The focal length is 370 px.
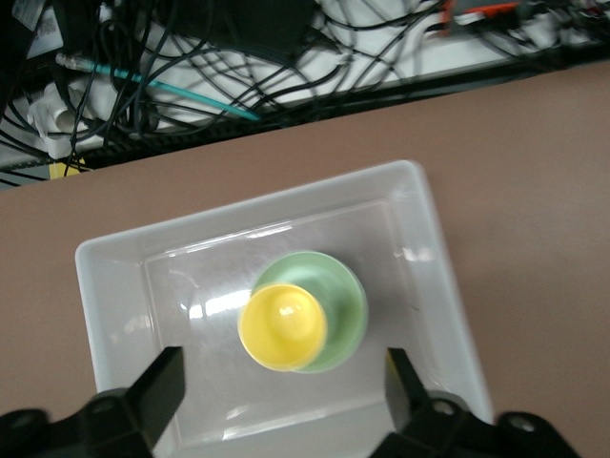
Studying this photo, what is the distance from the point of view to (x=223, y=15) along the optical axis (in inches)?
17.33

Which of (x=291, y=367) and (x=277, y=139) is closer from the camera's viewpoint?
(x=291, y=367)

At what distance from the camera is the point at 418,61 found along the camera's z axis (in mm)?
442

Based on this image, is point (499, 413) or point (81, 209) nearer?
point (499, 413)

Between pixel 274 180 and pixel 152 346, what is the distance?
0.234 meters

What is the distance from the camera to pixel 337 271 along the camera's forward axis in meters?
0.377

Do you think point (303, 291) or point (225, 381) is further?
point (225, 381)

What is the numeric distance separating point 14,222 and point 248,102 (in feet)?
1.036

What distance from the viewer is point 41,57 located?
43.7 centimetres

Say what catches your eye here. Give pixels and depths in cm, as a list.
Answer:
- cup [281, 330]: 31.6 cm

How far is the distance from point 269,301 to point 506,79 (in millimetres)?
392

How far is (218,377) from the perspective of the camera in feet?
1.343

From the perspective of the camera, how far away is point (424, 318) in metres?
0.400

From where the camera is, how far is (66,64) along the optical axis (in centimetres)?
43.6

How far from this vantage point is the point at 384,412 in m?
0.385

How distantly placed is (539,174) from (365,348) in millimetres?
282

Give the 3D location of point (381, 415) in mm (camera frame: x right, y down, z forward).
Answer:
(77, 189, 382)

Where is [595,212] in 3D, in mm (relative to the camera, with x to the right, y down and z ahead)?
(324, -23, 412)
